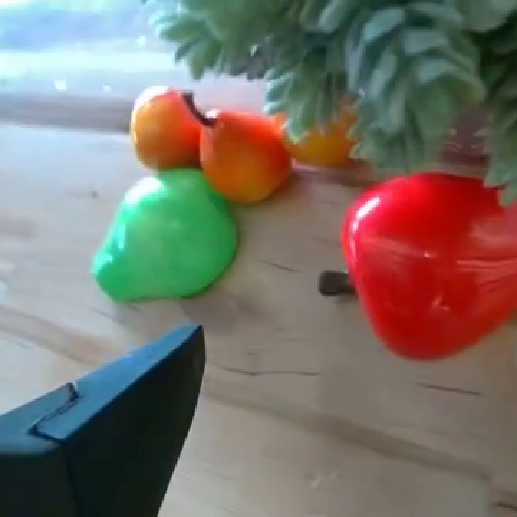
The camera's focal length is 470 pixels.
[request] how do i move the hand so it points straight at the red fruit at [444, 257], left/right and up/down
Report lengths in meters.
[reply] 0.019 to the right; 0.015 up
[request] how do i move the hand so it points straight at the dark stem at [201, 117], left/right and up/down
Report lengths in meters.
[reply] 0.054 to the left; 0.045 up
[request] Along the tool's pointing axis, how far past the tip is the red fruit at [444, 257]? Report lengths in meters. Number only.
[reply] 0.014
